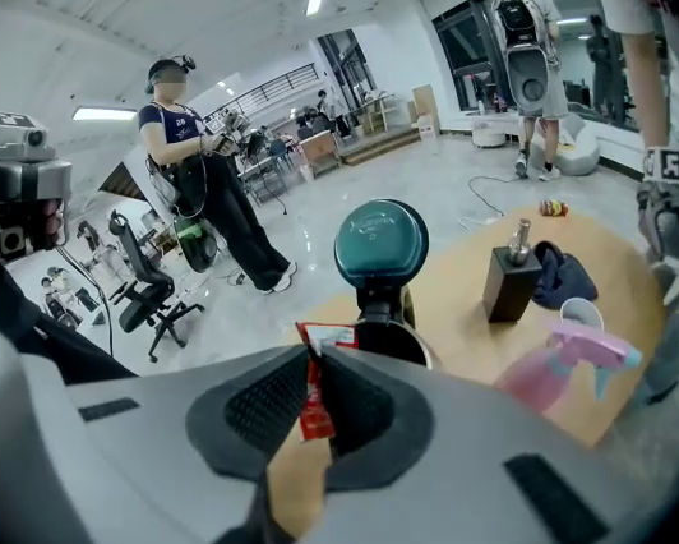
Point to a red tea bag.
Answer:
(326, 341)

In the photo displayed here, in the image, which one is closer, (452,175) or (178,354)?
(178,354)

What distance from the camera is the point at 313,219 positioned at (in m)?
2.055

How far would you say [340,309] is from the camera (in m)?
0.437

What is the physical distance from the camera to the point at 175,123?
0.563 metres

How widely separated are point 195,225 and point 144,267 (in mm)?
704

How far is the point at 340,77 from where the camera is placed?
2909 mm

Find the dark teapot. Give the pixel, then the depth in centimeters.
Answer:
(395,341), 16.6 centimeters

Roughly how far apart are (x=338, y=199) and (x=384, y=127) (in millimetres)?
2778

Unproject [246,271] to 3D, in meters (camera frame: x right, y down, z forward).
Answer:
(-0.625, 0.002, 1.220)

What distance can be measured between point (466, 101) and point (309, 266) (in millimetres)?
3806

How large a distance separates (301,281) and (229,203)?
0.715 m

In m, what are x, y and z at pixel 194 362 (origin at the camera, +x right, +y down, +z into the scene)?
(-0.995, 0.656, 1.089)

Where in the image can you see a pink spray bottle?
(564, 367)

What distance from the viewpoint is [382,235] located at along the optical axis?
0.158m

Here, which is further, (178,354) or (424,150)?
(424,150)

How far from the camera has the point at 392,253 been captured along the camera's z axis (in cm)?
15.5

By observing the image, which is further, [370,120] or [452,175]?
[370,120]

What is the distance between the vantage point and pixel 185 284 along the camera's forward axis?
1997mm

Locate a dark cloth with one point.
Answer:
(560,275)

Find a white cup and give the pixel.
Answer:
(580, 313)

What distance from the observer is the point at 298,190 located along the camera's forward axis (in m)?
3.041

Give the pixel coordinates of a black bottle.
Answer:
[509,277]
